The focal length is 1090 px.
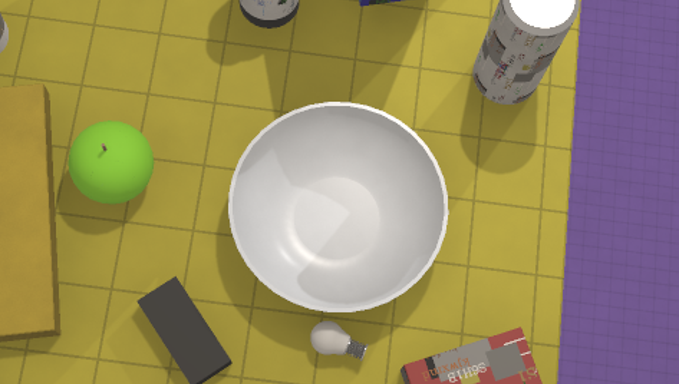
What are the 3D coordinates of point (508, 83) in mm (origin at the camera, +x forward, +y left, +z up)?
(821, -128, 82)

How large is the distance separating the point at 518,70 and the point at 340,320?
8.88 inches

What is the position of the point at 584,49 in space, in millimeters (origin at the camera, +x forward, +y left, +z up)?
(1768, -399, 232)

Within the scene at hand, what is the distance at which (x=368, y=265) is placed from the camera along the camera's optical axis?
815mm

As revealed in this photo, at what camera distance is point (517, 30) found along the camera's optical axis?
0.74 m

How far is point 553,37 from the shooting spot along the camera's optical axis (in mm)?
745

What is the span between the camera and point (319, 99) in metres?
0.86

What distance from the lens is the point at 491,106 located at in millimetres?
863

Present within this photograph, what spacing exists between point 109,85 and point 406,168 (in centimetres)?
24.1

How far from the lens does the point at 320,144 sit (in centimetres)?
83.3

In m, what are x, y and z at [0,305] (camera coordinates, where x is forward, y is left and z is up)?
(0.775, 0.240, -0.081)

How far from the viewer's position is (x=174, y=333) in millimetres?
782

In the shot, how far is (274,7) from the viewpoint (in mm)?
841

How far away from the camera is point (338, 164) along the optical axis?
838 mm
